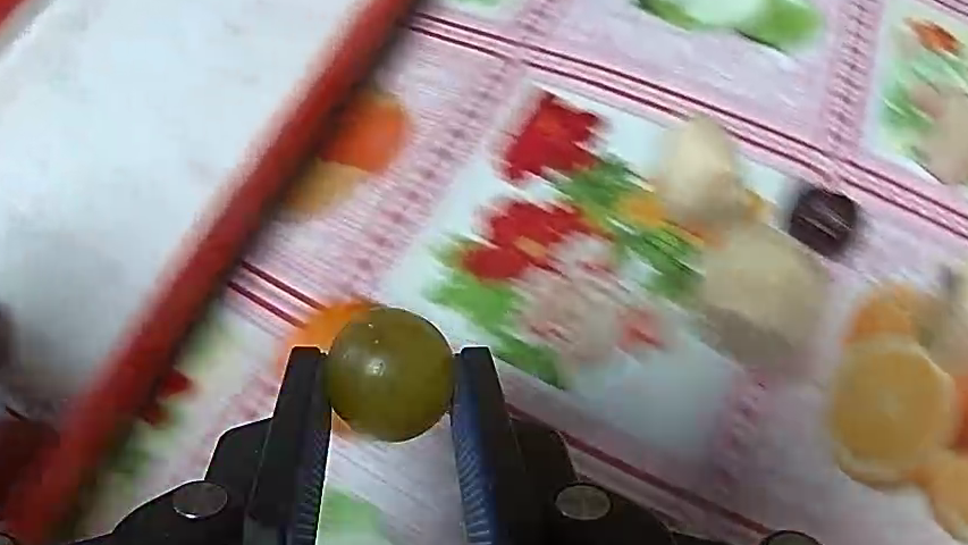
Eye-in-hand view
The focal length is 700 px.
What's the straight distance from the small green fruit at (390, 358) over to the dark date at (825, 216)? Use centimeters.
Somewhere around 14.2 cm.
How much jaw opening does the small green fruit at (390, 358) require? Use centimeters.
Approximately 2.1 cm.
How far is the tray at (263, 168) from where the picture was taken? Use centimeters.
It's 21.0 cm away.
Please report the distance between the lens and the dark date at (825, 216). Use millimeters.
Approximately 171 mm.
